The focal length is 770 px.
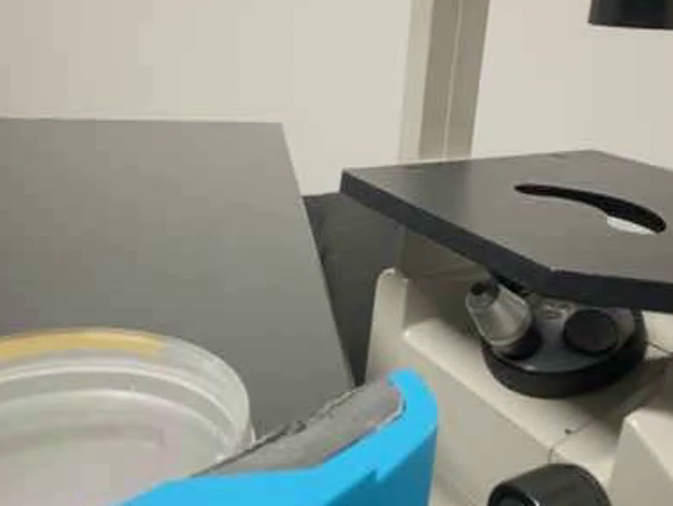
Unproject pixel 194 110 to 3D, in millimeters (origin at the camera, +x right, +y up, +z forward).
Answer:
(-191, 191, 1049)

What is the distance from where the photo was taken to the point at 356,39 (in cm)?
103.7

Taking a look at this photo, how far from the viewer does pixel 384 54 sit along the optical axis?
1.05 metres

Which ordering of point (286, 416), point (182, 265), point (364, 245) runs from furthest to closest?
1. point (364, 245)
2. point (182, 265)
3. point (286, 416)

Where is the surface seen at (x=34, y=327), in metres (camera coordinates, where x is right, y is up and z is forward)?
(-0.105, -0.026, 0.267)

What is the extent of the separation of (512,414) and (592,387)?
37mm

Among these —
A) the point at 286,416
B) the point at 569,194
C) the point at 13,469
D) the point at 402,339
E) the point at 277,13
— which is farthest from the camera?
the point at 277,13

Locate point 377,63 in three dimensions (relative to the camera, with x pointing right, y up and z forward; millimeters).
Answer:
(54, 254, 1051)

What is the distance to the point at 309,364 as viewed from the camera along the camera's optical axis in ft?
0.82

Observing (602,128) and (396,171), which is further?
(602,128)

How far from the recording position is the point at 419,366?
0.41 meters

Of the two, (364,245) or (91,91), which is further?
(91,91)

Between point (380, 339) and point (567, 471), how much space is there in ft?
0.51

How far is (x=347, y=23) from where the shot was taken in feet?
3.38

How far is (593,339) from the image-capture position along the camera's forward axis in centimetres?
35.0

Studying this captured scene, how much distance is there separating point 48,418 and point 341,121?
35.56 inches

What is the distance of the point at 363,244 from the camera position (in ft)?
2.73

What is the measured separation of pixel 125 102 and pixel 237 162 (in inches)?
22.56

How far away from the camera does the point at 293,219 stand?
40.1 cm

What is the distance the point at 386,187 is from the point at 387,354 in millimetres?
115

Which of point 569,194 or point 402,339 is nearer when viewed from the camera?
point 569,194

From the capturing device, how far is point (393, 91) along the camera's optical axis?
106.7cm

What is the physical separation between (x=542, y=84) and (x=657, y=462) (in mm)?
845
